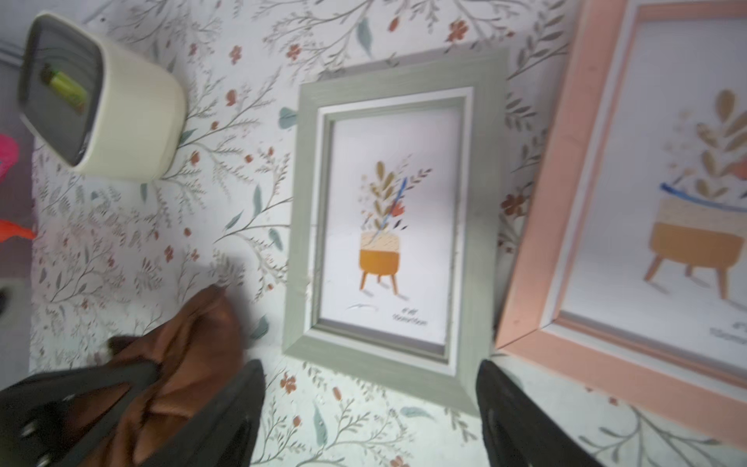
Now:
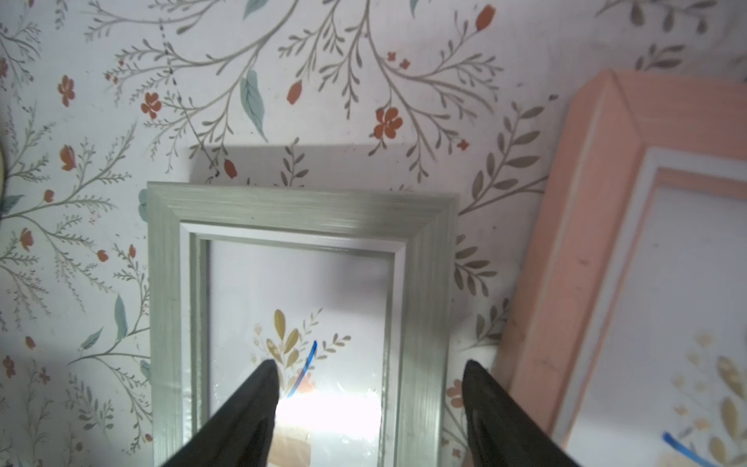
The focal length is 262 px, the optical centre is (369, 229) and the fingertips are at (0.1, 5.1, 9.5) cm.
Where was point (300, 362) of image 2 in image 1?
[394, 194]
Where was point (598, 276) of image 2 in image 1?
[603, 77]
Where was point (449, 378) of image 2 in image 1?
[503, 194]
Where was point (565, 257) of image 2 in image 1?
[579, 69]
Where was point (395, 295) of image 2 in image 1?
[465, 128]
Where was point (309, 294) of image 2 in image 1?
[402, 144]
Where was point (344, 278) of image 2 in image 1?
[427, 127]
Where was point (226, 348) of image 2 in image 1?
[339, 196]
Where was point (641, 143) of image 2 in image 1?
out of view
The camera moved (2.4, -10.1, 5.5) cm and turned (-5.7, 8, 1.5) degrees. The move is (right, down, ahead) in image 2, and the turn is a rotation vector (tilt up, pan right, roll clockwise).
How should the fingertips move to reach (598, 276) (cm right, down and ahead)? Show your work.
Match in image 1: (603, 77)
Lens distortion: small, but non-square pixels can throw off triangulation
Depth by eye ~ 8.6 cm
Right of the camera = (x - centre x) * depth / focal length = (598 - 369) * 8.6 / 262 = 7.5 cm
Down from the camera = (y - centre y) * depth / focal length = (276 - 229) * 8.6 / 262 = 1.5 cm
From the fingertips = (right, down, depth) - fingertips = (7.5, 1.5, 8.6) - (0.1, 5.1, 9.5) = (7.4, -3.6, -0.9) cm
Between the fingers? no
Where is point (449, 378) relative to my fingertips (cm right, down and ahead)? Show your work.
Match in image 1: (503, 194)
Lens distortion: small
Without the rotation = (503, 194) rotated by (5.7, -8, -1.5) degrees = (460, 167)
Parallax in y = 167 - 378 = -211 px
Pixels from centre = 167 - 229 = -62 px
Depth = (focal length * move down - pixels from centre * move ahead) / parallax = (262 * (-10.1) - (-62) * 5.5) / (-211) = (-2646.2 - (-341)) / (-211) = -2305.2 / (-211) = 10.9 cm
Right of the camera ~ 3.3 cm
Down from the camera ~ 5.8 cm
From the fingertips = (right, down, depth) - fingertips = (3.3, 5.8, 10.9) - (0.1, 5.1, 9.5) = (3.2, 0.7, 1.4) cm
Between the fingers? maybe
